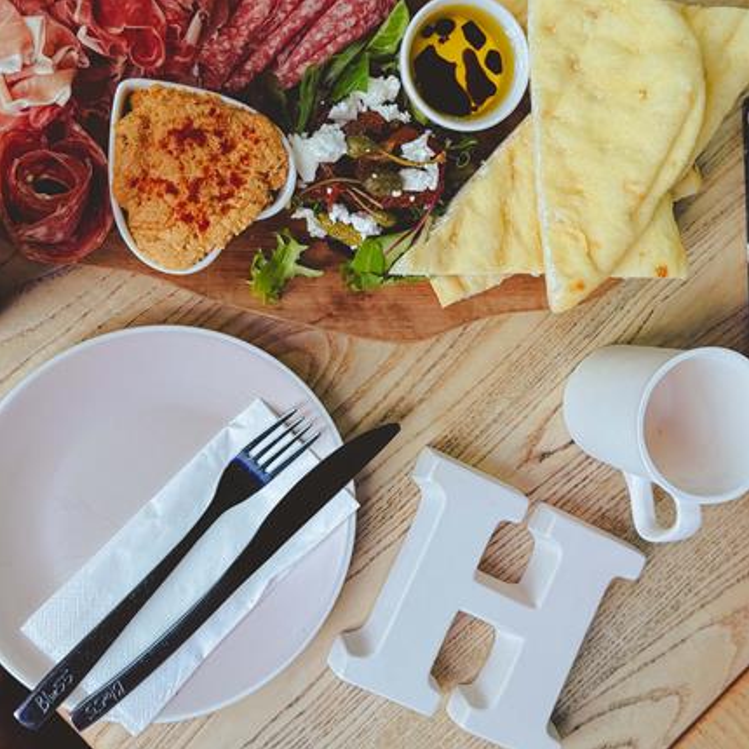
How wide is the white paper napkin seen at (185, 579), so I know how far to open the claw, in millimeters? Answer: 79 millimeters
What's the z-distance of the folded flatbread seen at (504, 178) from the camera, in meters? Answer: 0.583 meters
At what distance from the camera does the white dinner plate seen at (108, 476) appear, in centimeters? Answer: 59.3 centimeters
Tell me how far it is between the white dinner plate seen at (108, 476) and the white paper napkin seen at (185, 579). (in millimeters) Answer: 70 millimeters
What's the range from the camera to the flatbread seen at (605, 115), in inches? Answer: 22.4 inches
